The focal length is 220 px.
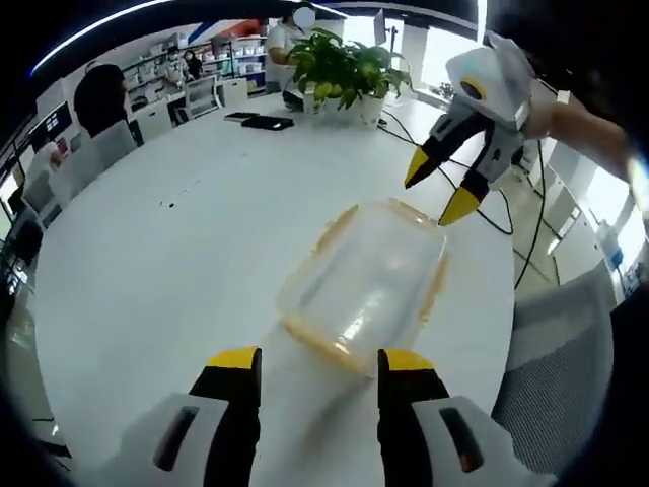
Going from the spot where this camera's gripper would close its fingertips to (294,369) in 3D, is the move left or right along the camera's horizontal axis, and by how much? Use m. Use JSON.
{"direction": "left", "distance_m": 0.023}

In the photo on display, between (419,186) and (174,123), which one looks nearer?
(419,186)

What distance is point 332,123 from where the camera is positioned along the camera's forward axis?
59.2 cm

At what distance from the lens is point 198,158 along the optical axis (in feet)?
1.397

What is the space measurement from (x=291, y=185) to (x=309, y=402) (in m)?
0.323

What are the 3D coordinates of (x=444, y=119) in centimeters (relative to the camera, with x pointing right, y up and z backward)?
(13.5, 14.4, -17.3)

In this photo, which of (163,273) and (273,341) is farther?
(163,273)

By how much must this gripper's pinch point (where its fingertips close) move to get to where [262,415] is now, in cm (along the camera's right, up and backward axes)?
(-5.1, -9.9, -2.3)

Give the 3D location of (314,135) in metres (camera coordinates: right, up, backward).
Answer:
(-0.017, 0.308, -0.515)

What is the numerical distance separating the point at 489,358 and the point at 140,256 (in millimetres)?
512

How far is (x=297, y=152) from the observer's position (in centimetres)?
44.1

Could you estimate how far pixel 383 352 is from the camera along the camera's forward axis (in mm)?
107

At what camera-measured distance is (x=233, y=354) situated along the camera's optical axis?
0.305 feet

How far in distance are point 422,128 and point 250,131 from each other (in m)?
0.654

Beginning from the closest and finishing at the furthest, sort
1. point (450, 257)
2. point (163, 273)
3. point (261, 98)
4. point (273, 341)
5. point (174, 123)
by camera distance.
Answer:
point (273, 341) < point (163, 273) < point (450, 257) < point (261, 98) < point (174, 123)

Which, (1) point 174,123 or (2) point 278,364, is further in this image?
(1) point 174,123

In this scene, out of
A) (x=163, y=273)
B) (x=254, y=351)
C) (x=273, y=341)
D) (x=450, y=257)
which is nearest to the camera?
(x=254, y=351)

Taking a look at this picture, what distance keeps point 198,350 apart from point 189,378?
0.034 m

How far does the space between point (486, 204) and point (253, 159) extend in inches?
21.58

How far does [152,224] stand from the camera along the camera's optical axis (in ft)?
0.934

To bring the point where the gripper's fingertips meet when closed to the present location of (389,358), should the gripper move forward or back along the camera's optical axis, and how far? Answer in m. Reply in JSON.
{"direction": "back", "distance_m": 0.028}

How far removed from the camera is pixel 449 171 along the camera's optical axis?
1.529ft

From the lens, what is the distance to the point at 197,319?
0.658 feet

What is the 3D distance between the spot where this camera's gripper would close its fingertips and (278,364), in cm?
9.0

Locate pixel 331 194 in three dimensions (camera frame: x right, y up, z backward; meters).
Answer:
(0.016, 0.094, -0.348)

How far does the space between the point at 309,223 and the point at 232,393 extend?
25.6 centimetres

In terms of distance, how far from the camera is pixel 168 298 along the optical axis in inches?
8.28
